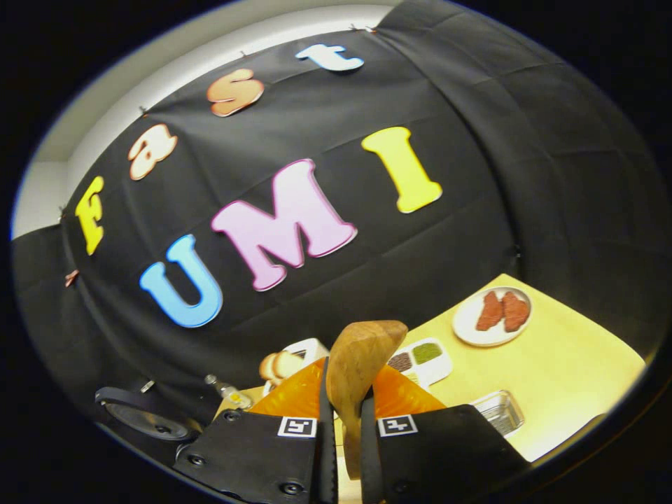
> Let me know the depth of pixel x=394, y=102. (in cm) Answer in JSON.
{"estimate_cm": 61.6}
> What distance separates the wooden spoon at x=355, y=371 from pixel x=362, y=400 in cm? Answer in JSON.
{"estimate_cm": 2.1}
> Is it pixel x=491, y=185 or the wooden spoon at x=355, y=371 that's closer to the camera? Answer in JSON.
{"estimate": "wooden spoon at x=355, y=371"}
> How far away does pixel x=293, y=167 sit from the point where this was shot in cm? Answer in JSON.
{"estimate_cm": 61.0}
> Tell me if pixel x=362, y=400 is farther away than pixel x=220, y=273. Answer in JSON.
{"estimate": false}
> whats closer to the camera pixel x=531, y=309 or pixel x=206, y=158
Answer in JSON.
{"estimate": "pixel x=531, y=309"}
